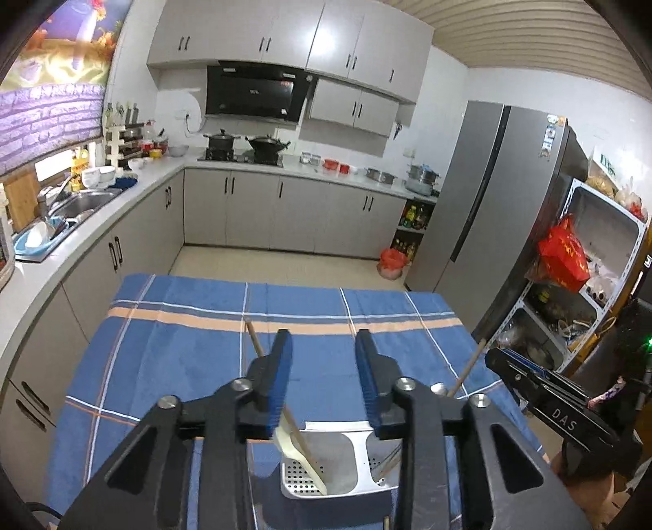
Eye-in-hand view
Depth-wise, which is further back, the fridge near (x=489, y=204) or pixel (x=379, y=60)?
pixel (x=379, y=60)
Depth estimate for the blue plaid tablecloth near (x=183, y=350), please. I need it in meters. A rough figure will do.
0.35
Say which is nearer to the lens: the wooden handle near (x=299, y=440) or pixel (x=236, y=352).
wooden handle near (x=299, y=440)
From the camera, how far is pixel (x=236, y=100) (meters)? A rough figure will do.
1.73
